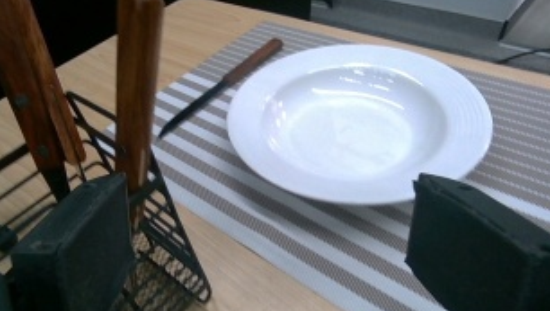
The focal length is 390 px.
Give me the range from the camera to the grey-and-white striped placemat at pixel (538, 148). Answer in a sentence. Relative to the camera, the grey-and-white striped placemat at pixel (538, 148) sits at a depth of 13.4 inches.
Looking at this photo, what's the depth of pixel (496, 164)? Answer in a sentence. The camera sees pixel (496, 164) at a depth of 13.0 inches.
From the camera, how far is the glossy white round plate at pixel (356, 121)? Answer in a sentence. The glossy white round plate at pixel (356, 121) sits 14.7 inches from the camera.
Who's closer to the camera, the knife at pixel (218, 87) or pixel (58, 254)? Answer in a sentence. Of the two, the knife at pixel (218, 87) and pixel (58, 254), the one nearest the camera is pixel (58, 254).
How far into the scene is pixel (212, 63), counting from the camera? Answer in a sentence. Looking through the camera, pixel (212, 63) is about 19.2 inches away.
what is distance of pixel (450, 239) to the camera
Answer in a sentence. Along the camera's viewing axis, pixel (450, 239) is 3.4 inches out.
